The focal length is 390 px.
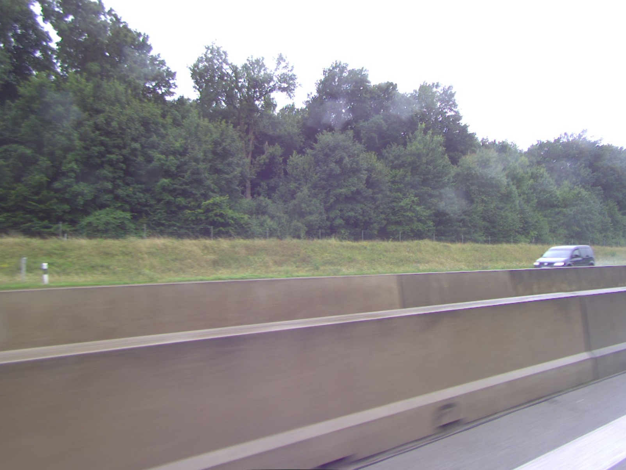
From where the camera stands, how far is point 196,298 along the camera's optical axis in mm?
5004

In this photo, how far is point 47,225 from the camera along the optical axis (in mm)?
31843

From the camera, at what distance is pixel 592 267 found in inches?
443

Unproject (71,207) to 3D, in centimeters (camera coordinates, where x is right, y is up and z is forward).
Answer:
(-2124, 228, 3291)

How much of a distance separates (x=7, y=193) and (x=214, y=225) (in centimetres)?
1668

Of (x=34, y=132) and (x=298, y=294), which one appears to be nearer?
(x=298, y=294)

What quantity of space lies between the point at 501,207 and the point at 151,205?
5498cm

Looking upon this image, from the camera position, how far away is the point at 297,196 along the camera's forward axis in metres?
44.7

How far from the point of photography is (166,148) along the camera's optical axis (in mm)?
36220

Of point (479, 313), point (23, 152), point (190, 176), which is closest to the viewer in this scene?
point (479, 313)

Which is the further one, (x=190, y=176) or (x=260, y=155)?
(x=260, y=155)

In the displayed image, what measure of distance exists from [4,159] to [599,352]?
38.3m

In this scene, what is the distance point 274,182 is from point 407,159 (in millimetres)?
19608

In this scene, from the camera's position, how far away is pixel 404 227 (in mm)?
50738

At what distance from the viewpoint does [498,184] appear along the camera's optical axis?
60749 millimetres

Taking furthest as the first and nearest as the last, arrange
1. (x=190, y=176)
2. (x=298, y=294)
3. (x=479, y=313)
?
1. (x=190, y=176)
2. (x=298, y=294)
3. (x=479, y=313)

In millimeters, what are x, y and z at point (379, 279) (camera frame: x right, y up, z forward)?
(1152, -738, 6769)

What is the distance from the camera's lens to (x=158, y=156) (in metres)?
35.6

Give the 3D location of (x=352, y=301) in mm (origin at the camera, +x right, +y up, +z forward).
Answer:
(648, -1052, 6397)

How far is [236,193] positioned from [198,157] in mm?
5377

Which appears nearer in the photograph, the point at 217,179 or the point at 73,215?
the point at 73,215

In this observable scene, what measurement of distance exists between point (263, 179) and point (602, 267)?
5261 centimetres

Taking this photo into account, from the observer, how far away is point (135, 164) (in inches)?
1348
